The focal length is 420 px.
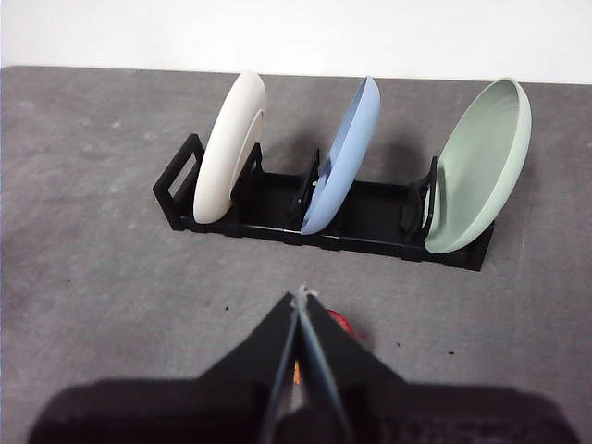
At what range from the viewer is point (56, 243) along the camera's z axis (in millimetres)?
578

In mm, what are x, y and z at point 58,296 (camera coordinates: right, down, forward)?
(-302, 94, 518)

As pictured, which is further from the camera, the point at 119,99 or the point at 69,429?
the point at 119,99

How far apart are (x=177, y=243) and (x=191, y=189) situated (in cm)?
7.8

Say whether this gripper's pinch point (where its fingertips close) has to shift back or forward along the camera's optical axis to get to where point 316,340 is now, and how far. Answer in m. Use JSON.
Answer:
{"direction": "back", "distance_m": 0.038}

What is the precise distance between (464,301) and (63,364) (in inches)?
17.52

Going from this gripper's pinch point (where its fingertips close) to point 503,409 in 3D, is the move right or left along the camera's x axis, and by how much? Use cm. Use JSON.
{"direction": "right", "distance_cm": 2.6}

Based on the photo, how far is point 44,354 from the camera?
0.467m

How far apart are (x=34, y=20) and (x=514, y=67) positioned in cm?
94.5

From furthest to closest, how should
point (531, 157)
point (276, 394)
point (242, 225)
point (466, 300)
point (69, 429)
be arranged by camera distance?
point (531, 157) > point (242, 225) > point (466, 300) > point (276, 394) > point (69, 429)

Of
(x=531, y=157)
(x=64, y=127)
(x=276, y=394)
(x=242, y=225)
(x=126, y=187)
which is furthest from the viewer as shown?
(x=64, y=127)

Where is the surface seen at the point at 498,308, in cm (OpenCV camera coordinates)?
(21.1, 9.5, 45.4)

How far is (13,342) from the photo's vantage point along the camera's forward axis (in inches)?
18.87

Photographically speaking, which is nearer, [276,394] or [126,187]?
[276,394]

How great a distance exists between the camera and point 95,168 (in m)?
0.681

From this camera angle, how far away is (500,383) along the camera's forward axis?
0.402m

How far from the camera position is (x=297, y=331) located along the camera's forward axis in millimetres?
111

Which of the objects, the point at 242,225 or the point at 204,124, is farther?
the point at 204,124

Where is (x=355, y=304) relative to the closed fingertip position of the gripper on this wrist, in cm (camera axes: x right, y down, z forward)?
(6.0, 7.0, 34.0)

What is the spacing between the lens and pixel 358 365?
8.6cm

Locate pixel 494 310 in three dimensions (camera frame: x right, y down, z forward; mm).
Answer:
(207, 97, 453)

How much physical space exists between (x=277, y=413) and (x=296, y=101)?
714 mm

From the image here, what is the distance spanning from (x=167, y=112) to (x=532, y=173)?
61.2cm

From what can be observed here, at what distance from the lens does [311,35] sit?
75.6cm

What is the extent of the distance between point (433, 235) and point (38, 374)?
1.527 ft

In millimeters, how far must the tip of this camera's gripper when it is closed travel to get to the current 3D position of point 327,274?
374

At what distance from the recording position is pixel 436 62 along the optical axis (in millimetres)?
738
